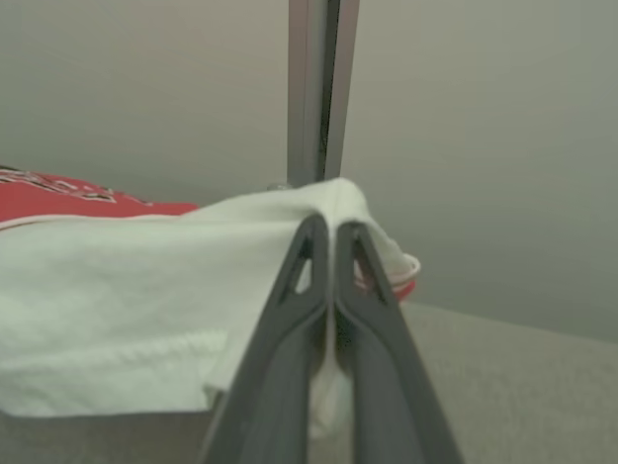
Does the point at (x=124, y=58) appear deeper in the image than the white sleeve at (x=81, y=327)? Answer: yes
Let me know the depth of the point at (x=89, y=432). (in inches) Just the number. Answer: 9.8
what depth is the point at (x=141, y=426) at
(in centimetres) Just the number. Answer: 25.5
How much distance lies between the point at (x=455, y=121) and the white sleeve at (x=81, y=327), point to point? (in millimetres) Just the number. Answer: 428
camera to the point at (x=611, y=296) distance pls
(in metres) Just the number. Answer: 0.572
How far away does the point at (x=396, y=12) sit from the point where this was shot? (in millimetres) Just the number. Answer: 435
